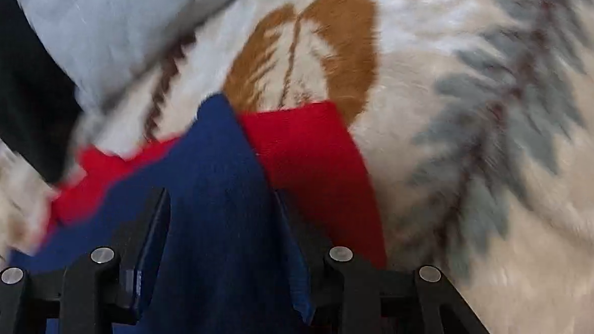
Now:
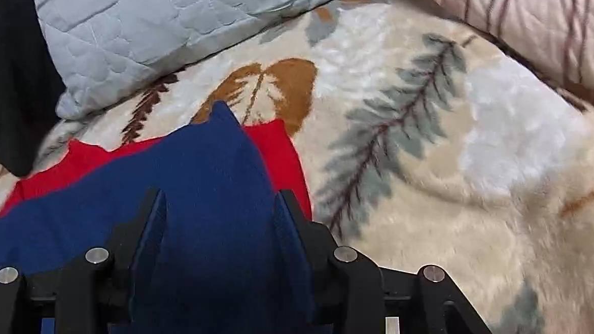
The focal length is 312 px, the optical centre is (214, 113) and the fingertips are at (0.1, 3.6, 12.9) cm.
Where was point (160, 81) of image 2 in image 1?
[178, 45]
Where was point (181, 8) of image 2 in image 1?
out of view
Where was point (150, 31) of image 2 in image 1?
out of view
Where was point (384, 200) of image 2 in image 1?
[497, 241]
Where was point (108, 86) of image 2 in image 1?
[116, 65]
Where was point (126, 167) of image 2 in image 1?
[144, 177]
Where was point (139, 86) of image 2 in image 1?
[153, 56]
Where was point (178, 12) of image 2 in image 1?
out of view
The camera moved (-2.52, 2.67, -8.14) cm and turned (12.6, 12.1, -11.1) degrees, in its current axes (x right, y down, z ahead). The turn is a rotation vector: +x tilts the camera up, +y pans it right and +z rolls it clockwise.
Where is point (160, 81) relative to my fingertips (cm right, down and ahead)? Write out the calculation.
Match in image 1: (178, 45)
Lens distortion: small
Corrected for the turn = (178, 45) rotated by (-12.6, -12.1, 11.1) degrees = (118, 101)
Parallax in x = 118 - 160 = -42 px
Pixels from centre = 118 - 214 = -96 px
Depth = (focal length * move right - pixels from centre * move ahead) / parallax = (312 * (-2.52) - (-96) * (-8.14)) / (-42) = (-786.24 - 781.44) / (-42) = -1567.68 / (-42) = 37.3 cm
Right of the camera = (x - centre x) * depth / focal length = (160 - 214) * 37.3 / 312 = -6.5 cm
Down from the camera = (y - centre y) * depth / focal length = (81 - 113) * 37.3 / 312 = -3.8 cm
From the fingertips = (right, down, depth) - fingertips = (-6.5, -3.8, 37.3) - (0.1, 3.6, 12.9) = (-6.6, -7.4, 24.4) cm
Is that point where the fingertips would close? no
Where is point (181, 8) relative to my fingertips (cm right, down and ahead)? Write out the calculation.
Match in image 1: out of view, so can't triangulate
Depth ≈ 32.8 cm
Right of the camera ≈ -3.7 cm
Down from the camera ≈ -11.5 cm
From the fingertips = (right, down, depth) - fingertips = (-3.7, -11.5, 32.8) - (0.1, 3.6, 12.9) = (-3.8, -15.1, 19.9) cm
Is that point where the fingertips would close? no
